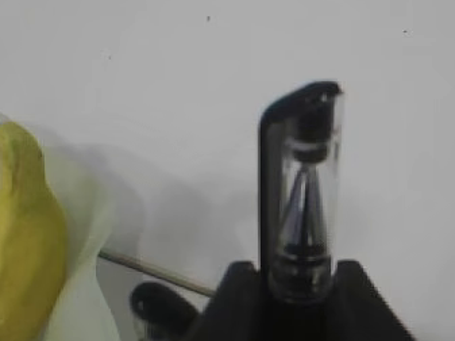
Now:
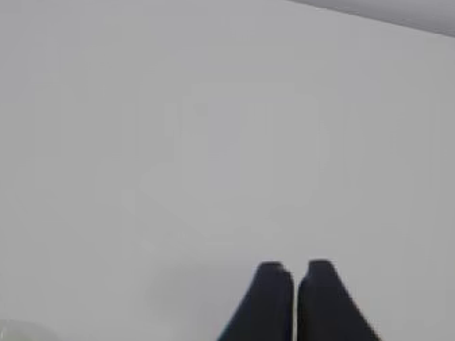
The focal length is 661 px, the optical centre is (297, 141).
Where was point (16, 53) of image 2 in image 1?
out of view
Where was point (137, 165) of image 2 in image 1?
out of view
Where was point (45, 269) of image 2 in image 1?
[47, 60]
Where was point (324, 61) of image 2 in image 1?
out of view
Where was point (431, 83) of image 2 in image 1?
out of view
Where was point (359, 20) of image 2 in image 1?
out of view
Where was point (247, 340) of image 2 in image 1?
on the gripper
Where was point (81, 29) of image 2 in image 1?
out of view
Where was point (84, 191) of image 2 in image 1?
out of view
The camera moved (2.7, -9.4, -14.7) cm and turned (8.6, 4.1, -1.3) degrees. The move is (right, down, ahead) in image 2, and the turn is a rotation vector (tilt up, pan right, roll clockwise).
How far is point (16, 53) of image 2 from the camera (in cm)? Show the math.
Same point in image 1: out of view, so can't triangulate
Estimated depth: about 75.2 cm
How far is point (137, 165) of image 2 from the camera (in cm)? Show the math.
Same point in image 1: out of view, so can't triangulate
Estimated depth: about 61.8 cm
